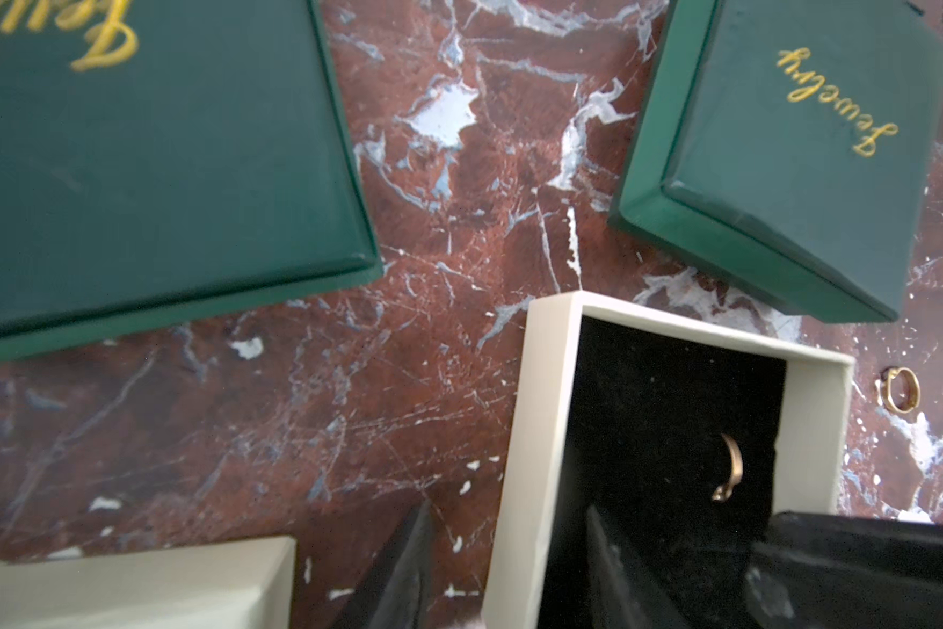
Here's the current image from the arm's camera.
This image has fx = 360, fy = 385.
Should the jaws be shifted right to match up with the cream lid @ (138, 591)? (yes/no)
No

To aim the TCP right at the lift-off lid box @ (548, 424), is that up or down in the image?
Up

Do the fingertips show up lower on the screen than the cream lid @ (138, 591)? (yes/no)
No

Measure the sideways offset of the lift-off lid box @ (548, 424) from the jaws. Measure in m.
0.008 m to the right

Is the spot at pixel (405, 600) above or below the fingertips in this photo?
Below

